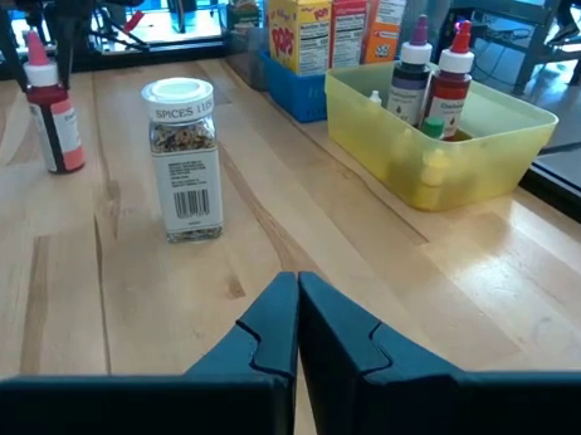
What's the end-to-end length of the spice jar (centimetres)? About 11.1 centimeters.
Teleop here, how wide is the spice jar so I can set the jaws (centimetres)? About 4.1 centimeters.
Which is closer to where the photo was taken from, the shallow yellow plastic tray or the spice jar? The spice jar.
